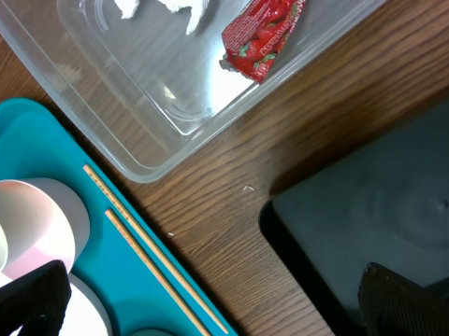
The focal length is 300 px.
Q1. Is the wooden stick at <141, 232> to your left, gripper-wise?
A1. yep

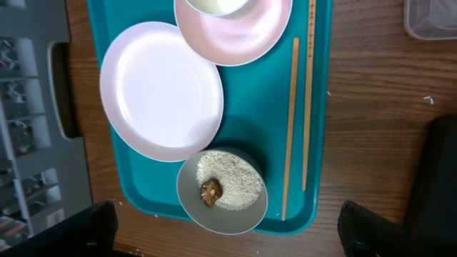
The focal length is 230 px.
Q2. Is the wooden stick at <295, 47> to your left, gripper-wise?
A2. nope

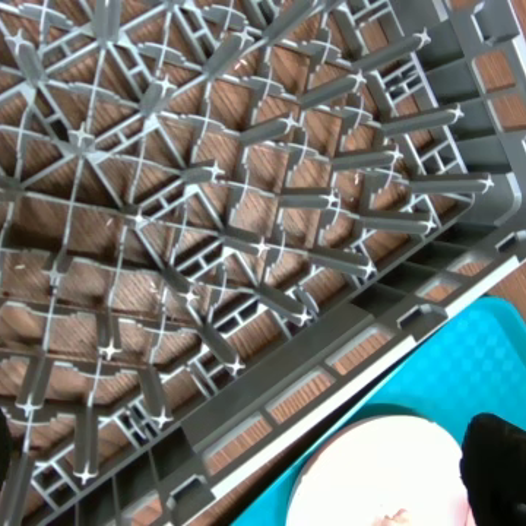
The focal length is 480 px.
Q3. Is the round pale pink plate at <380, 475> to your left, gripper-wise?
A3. nope

